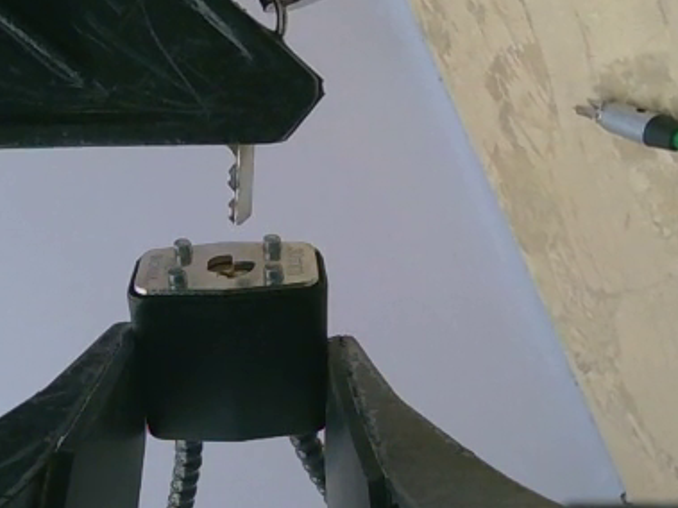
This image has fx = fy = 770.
Input: Pixel [414, 77] — depth (centimetres)?
Output: 82 centimeters
Input: depth of pixel [190, 106]
Answer in centimetres.
Output: 12 centimeters
Input: What's the camera depth reading for pixel [92, 219] (centimetres)?
Output: 72 centimeters
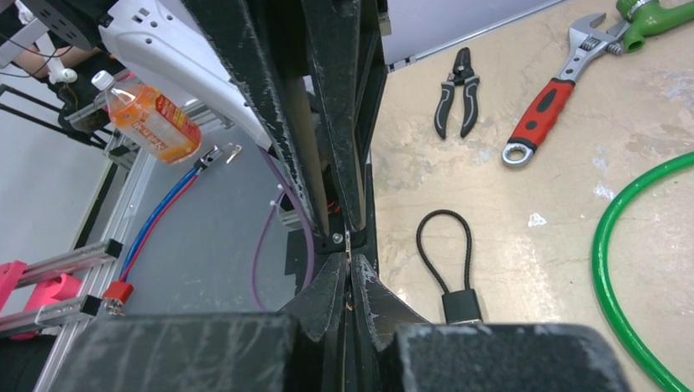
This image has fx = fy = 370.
Input: Pixel [662, 143] — depth (centimetres)?
Output: 36 centimeters
Input: depth of pixel [76, 243]
Answer in centimetres.
Output: 236 centimeters
Input: What's the camera depth reading for pixel [580, 198] (centimetres)?
Output: 37 centimeters
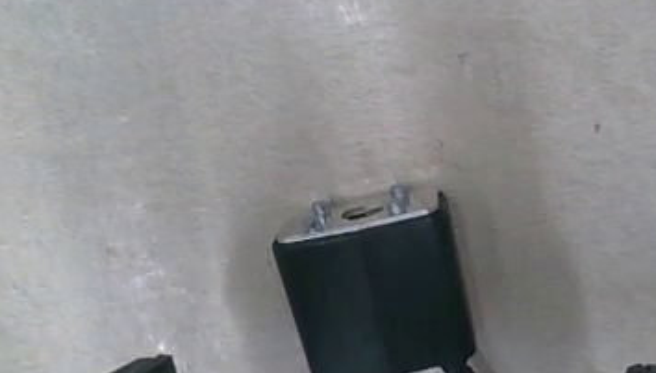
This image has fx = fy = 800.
Input: Pixel [164, 71] — depth (centimetres)?
Output: 16 centimeters
Input: depth of pixel [506, 10]
Answer in centimetres.
Output: 15 centimeters
Input: What's the camera depth reading for pixel [54, 143] (centimetres)?
Output: 17 centimeters
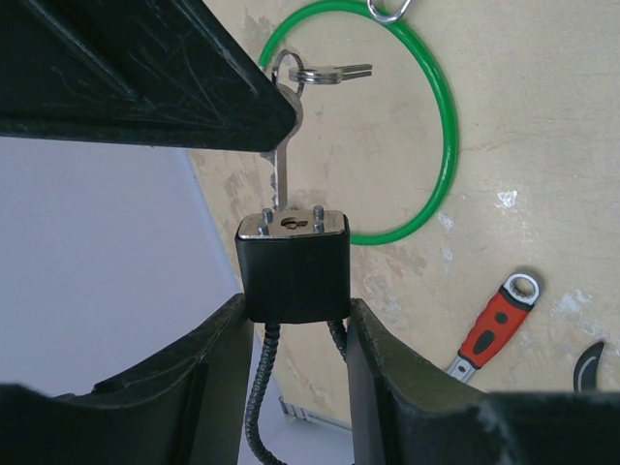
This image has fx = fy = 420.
Input: Pixel [506, 300] — depth (centimetres)?
Output: 39 centimeters
Input: depth of pixel [437, 253]
Answer in centimetres.
Output: 44 centimeters
Input: What's the camera depth reading for pixel [585, 395] (centimetres)?
Output: 3 centimeters
